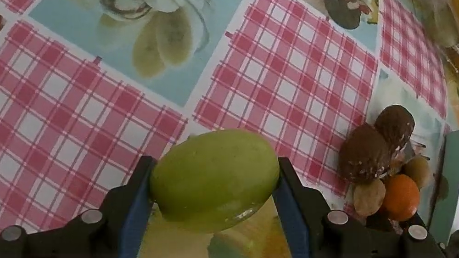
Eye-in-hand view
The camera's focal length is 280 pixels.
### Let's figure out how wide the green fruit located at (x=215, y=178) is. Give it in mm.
48mm.

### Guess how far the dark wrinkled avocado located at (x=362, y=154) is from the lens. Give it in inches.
6.0in.

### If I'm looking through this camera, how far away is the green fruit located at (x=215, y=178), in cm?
9.2cm.

